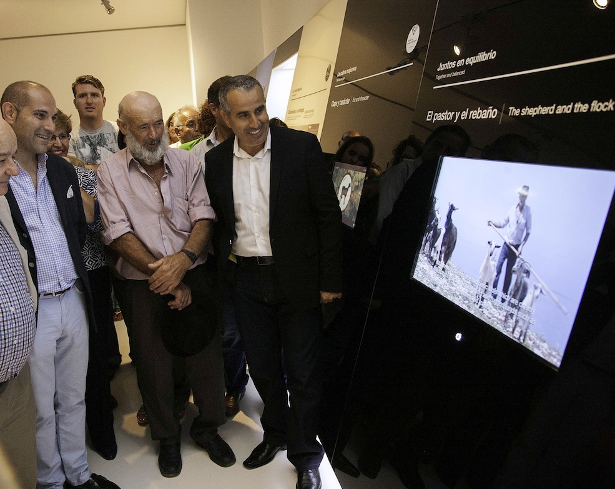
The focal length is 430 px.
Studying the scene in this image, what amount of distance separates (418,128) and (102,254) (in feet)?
5.62

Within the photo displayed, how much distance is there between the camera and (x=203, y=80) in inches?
266

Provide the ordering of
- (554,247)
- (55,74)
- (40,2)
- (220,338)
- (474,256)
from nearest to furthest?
(554,247)
(474,256)
(220,338)
(40,2)
(55,74)

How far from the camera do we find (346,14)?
2611 millimetres

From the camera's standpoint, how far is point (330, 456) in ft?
7.62

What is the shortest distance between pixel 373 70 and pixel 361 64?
0.20 m

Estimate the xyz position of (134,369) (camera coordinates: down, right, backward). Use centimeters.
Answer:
(99, -136, -341)

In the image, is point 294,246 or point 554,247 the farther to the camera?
point 294,246

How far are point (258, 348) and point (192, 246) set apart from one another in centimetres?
63

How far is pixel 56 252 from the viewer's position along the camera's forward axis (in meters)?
1.86

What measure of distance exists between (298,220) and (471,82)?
933 mm

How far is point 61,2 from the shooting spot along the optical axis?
6.41m

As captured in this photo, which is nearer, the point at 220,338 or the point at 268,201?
the point at 268,201

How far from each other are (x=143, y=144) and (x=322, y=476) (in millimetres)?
1931

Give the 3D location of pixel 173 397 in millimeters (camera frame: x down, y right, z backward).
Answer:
(898, -786, -2547)

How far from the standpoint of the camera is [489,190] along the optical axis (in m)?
1.29

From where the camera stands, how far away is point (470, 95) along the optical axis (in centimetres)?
138

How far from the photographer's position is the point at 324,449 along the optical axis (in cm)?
242

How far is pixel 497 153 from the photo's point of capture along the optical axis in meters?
1.25

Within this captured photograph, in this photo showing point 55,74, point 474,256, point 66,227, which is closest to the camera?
point 474,256

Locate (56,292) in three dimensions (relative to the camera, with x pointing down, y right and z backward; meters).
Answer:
(0.21, -1.09, -1.88)

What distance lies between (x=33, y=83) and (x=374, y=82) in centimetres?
154

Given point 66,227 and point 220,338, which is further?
point 220,338
